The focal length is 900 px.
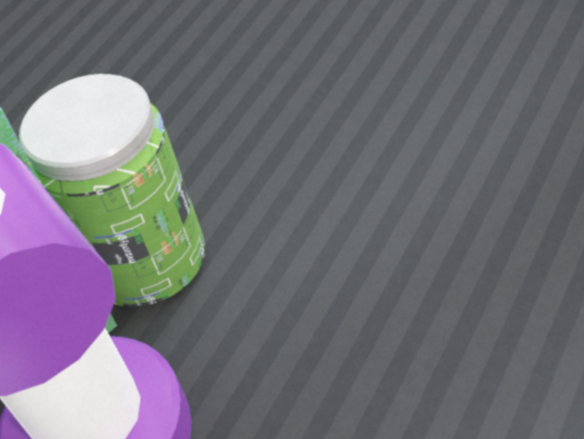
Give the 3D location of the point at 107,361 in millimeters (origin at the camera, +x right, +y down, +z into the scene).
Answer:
(-97, 74, 473)

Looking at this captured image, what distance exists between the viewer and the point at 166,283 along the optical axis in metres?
0.594

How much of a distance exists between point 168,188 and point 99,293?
15.8cm

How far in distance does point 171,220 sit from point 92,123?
3.16 inches

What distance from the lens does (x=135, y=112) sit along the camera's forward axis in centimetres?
52.7

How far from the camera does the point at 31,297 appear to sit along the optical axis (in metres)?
0.382

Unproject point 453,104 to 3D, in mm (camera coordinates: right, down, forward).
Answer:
(124, -88, 692)

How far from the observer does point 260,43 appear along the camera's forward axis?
0.778 metres

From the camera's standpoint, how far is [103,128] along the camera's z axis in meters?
0.522

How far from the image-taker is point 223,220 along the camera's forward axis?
0.650m

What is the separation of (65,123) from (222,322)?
16.3cm

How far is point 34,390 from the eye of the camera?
0.442m

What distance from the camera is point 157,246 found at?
568 millimetres

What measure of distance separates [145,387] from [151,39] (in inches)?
15.08

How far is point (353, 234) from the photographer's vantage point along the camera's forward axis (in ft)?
2.043

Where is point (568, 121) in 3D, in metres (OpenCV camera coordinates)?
(0.203, -0.072, 0.662)

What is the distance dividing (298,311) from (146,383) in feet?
0.372
